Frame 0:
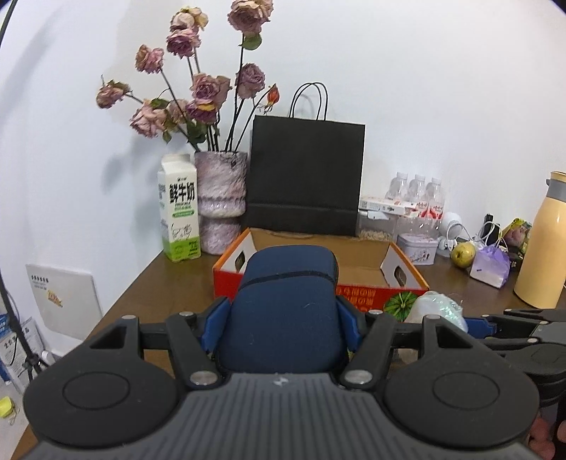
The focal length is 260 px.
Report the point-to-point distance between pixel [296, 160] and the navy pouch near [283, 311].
0.495 metres
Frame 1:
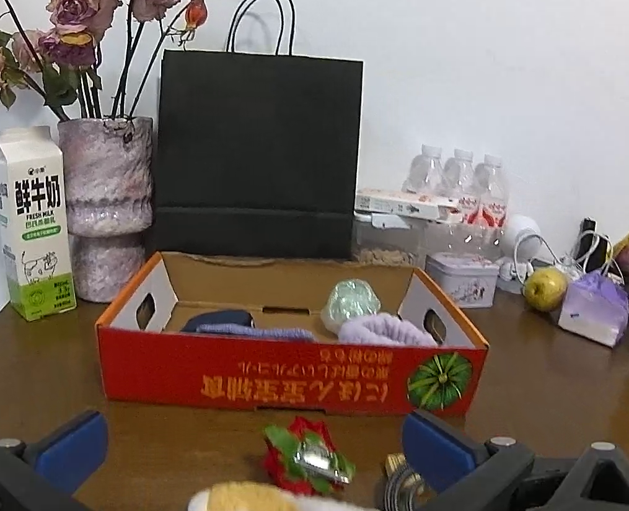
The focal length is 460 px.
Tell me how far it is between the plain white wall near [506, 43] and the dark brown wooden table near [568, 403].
0.614 metres
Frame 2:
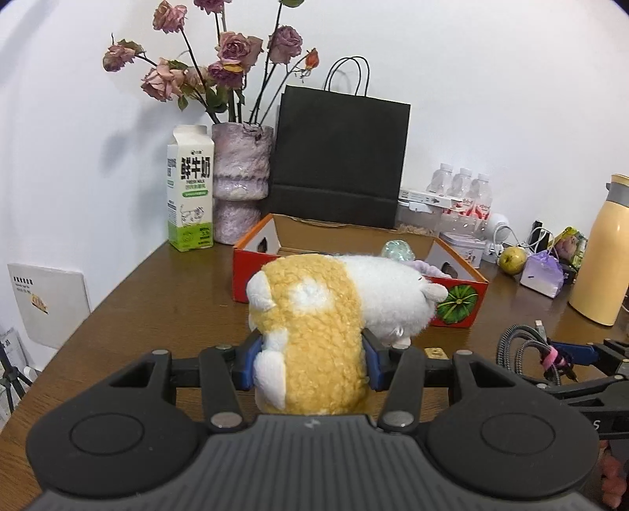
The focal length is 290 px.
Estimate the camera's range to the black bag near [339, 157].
0.540 metres
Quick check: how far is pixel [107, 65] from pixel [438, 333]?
0.708 metres
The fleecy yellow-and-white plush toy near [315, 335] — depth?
0.121 metres
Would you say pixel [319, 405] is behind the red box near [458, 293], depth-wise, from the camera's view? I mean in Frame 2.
No
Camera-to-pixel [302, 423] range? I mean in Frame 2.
0.058 metres
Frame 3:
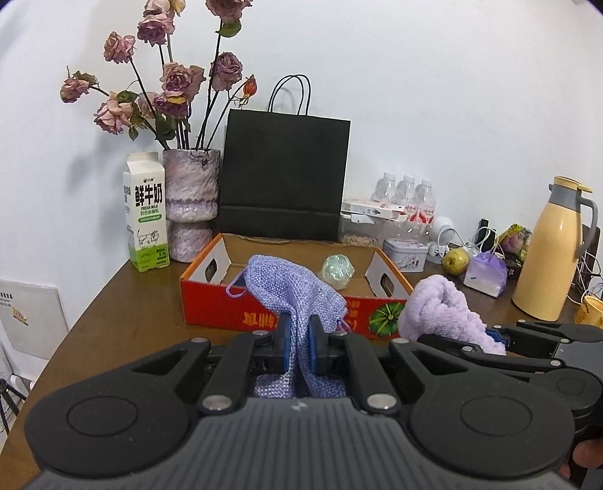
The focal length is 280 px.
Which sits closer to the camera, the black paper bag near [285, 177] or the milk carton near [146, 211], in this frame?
The milk carton
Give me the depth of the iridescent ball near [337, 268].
0.505 metres
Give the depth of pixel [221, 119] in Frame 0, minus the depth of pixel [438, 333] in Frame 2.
0.293 metres
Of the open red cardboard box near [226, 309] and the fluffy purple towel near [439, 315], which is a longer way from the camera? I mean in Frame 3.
The open red cardboard box
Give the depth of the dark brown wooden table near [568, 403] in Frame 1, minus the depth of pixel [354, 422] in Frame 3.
0.371 metres
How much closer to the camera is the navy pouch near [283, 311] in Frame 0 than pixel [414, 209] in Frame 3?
0.586 metres
